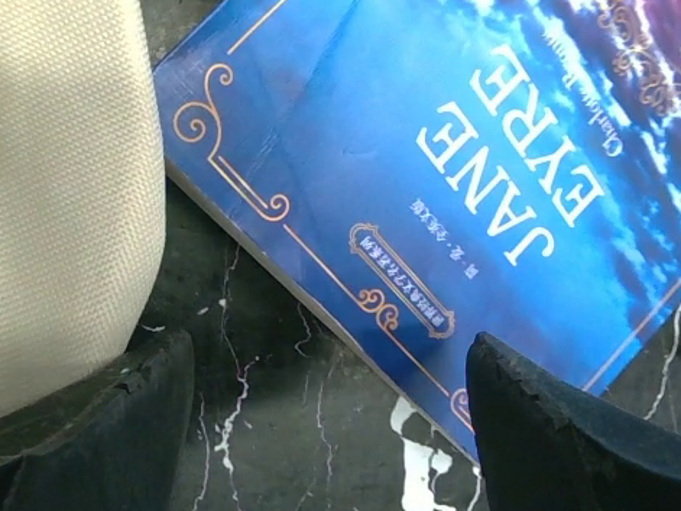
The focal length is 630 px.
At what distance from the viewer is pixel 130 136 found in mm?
116

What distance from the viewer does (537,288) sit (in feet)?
0.547

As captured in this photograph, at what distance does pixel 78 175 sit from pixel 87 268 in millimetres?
17

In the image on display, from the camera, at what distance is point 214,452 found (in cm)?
17.4

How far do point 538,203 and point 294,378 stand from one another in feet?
0.269

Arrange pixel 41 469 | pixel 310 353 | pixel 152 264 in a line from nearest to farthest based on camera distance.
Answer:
pixel 41 469, pixel 152 264, pixel 310 353

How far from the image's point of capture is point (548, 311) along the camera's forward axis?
0.170m

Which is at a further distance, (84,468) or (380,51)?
(380,51)

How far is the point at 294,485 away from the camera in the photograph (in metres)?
0.183

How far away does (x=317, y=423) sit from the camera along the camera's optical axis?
182 mm

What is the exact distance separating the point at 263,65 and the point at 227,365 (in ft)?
0.267

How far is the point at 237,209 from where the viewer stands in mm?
134

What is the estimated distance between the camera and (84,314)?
0.383 ft

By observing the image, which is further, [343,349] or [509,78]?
[343,349]

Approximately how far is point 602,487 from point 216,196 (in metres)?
0.091

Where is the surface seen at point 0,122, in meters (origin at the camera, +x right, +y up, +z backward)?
(-0.061, 0.024, -0.111)

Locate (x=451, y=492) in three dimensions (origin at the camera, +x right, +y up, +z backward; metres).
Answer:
(0.036, -0.078, -0.203)

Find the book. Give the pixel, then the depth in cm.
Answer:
(545, 164), 16.0 cm
